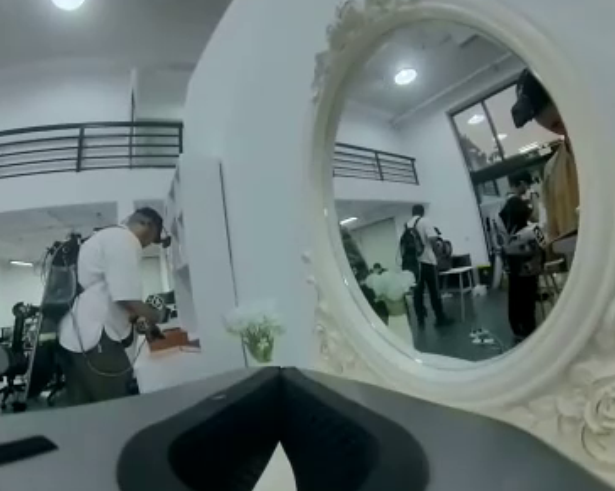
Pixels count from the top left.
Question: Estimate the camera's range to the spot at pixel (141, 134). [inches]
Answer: 138.9 inches from the camera.

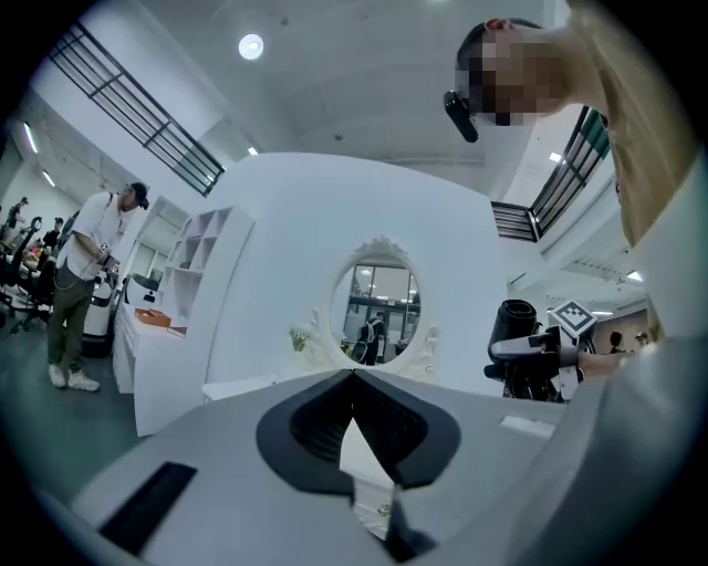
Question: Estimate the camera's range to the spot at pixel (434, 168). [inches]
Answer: 163.2 inches from the camera.

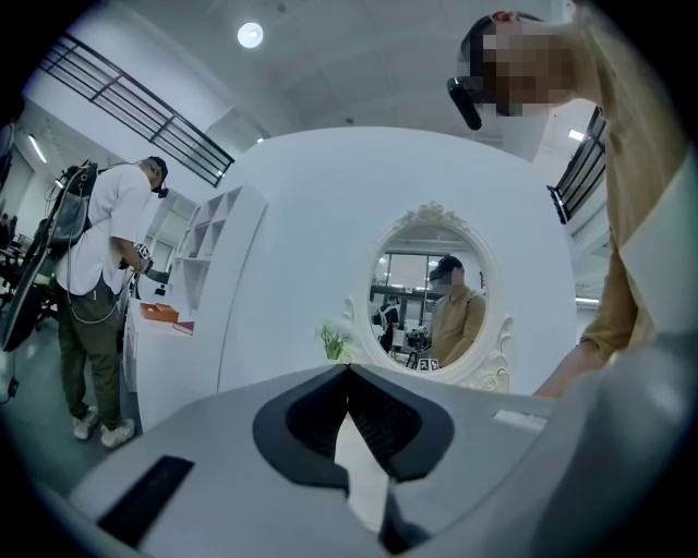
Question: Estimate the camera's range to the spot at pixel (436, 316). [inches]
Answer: 23.1 inches from the camera.

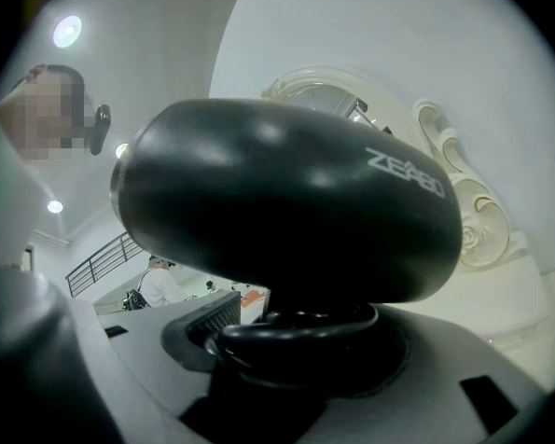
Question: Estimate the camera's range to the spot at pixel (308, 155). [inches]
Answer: 1.9 inches from the camera.

